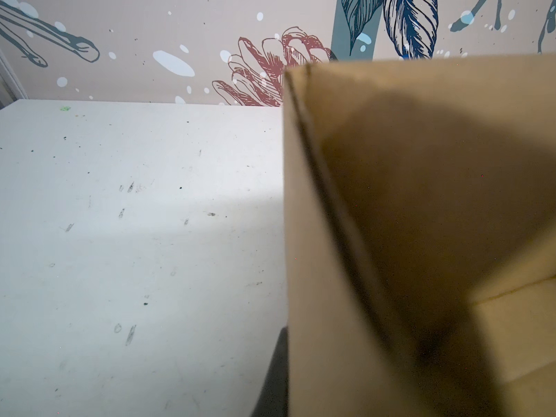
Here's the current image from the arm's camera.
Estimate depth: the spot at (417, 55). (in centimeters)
43.4 centimeters or so.
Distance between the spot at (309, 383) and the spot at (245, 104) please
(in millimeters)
I'd say 474 millimeters.
